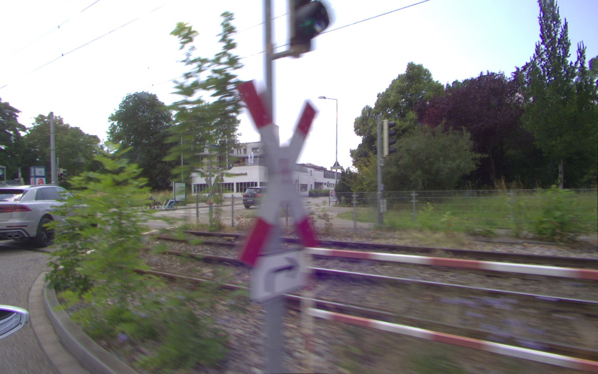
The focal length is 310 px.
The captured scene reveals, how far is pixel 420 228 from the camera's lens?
906cm

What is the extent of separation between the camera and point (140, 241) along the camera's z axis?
3597 millimetres

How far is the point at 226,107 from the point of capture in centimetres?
274

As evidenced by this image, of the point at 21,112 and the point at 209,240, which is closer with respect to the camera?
the point at 209,240

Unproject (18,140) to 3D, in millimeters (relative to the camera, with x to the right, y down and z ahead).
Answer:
(-53705, -9683, 58470)

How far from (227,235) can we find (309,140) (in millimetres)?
8723

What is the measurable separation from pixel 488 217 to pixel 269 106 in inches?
441

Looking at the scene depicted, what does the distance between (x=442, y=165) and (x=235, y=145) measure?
12411 mm

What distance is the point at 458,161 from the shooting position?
13.3 metres

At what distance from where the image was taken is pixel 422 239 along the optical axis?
8336 mm

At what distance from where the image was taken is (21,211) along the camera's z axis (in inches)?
300

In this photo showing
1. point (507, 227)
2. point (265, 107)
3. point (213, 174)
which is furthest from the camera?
point (507, 227)

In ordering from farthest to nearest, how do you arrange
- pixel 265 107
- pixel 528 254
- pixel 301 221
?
pixel 528 254
pixel 301 221
pixel 265 107

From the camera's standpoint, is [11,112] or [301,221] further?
[11,112]

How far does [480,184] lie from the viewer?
861 inches

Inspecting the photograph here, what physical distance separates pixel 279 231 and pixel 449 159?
8.57 metres

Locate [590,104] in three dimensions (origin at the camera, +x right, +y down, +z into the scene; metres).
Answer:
(14.03, -4.08, 14.73)

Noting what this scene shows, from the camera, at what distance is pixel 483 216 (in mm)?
11876

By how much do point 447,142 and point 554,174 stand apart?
12.8m

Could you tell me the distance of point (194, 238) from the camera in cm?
1079

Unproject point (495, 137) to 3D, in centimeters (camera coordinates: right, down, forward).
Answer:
(1291, -349, 2014)

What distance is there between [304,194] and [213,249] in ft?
20.9

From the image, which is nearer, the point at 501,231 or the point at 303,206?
the point at 303,206
